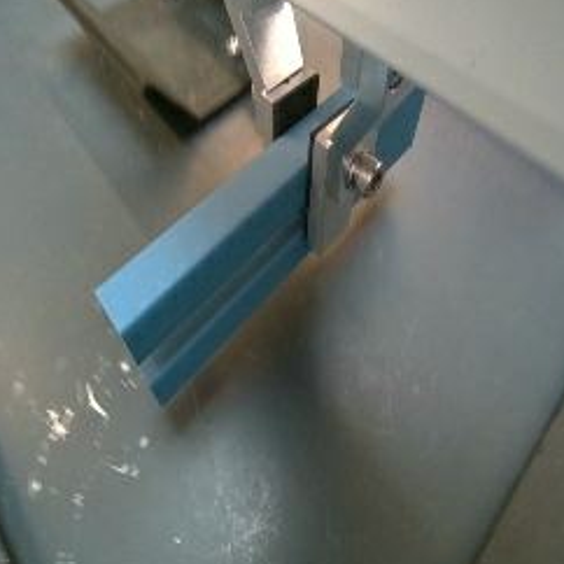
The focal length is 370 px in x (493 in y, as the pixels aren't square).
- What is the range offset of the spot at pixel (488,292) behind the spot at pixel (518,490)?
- 44 mm
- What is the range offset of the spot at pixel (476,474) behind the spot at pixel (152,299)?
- 35 mm
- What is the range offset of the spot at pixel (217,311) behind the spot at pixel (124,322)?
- 31 mm
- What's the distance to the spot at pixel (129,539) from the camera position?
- 130 mm
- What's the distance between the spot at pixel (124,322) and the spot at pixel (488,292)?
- 162 mm
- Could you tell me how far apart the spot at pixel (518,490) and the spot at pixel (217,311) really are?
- 121 mm
